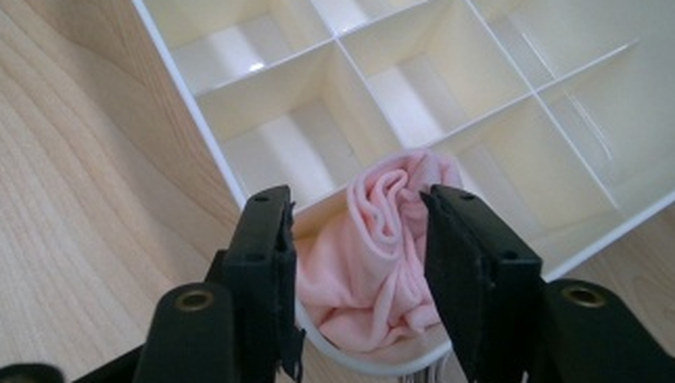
Input: Which one is more in the foreground, the point at (x=600, y=268) or the crumpled pink cloth @ (x=370, y=243)?
(A) the crumpled pink cloth @ (x=370, y=243)
(B) the point at (x=600, y=268)
Output: (A)
Input: Which one is more in the foreground, the point at (x=347, y=26) or the point at (x=331, y=268)?
(A) the point at (x=331, y=268)
(B) the point at (x=347, y=26)
Output: (A)
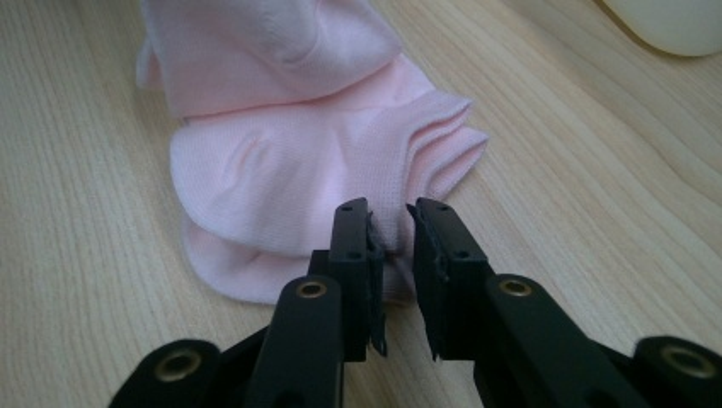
Input: Which one is more in the foreground, the socks @ (x=281, y=170) or the point at (x=79, y=136)?
(A) the point at (x=79, y=136)
(B) the socks @ (x=281, y=170)
Output: (B)
Input: Which one is more in the foreground, the point at (x=123, y=56) or the point at (x=135, y=254)?
(A) the point at (x=135, y=254)
(B) the point at (x=123, y=56)
Output: (A)
